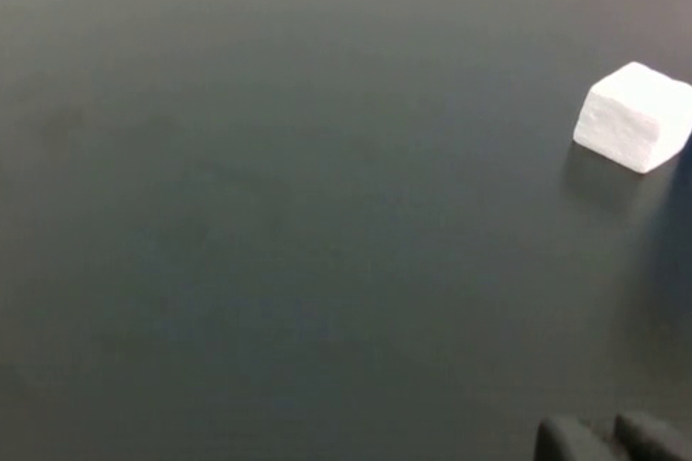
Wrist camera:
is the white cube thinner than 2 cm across Nope.
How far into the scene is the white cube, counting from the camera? I'd say 35.2 cm.
